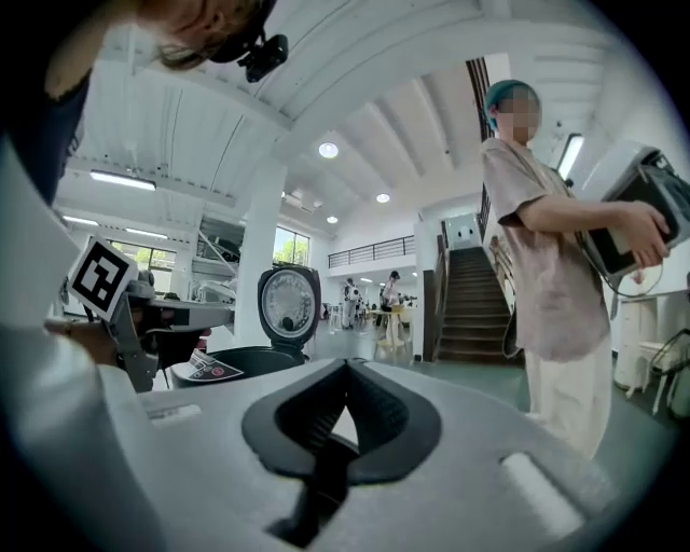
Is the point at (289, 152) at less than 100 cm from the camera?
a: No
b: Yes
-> a
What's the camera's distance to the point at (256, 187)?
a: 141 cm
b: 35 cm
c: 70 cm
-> a
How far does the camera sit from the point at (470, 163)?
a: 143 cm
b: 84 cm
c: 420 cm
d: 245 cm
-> c
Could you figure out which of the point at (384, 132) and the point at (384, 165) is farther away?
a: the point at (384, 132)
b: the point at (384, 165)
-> b
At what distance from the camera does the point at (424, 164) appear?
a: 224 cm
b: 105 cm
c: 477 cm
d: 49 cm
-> c
